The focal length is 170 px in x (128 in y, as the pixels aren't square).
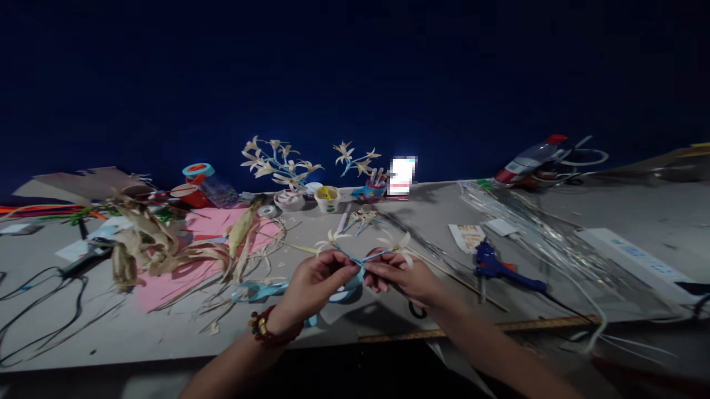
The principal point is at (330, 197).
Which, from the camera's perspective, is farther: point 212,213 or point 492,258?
point 212,213

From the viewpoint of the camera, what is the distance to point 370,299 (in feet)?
1.145

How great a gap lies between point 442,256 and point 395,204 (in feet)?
0.724

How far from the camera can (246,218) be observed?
49.7 cm

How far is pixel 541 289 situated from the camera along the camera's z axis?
1.119 ft

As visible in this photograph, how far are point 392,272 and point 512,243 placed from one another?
0.439 metres

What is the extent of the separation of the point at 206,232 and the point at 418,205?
637mm

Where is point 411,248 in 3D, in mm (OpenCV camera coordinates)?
(204, 170, 436)

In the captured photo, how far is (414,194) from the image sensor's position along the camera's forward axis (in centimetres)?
58.6

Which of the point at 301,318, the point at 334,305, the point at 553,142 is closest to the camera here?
the point at 301,318

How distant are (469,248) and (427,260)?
116 mm

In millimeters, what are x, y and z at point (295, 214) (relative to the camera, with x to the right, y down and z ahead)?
(-109, 69, 538)

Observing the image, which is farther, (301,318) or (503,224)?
(503,224)

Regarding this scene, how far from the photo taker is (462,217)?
0.503 meters

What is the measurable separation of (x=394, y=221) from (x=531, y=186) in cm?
53.1

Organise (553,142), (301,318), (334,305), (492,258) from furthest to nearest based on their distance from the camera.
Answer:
(553,142) > (492,258) > (334,305) > (301,318)

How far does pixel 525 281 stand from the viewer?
353mm

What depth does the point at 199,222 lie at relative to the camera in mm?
512

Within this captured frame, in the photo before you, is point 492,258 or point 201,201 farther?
point 201,201

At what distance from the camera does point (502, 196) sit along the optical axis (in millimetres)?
554

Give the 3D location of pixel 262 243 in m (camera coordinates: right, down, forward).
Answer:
(-0.182, 0.161, 0.458)

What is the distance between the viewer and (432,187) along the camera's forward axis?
612 mm

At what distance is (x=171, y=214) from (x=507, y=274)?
35.50 inches
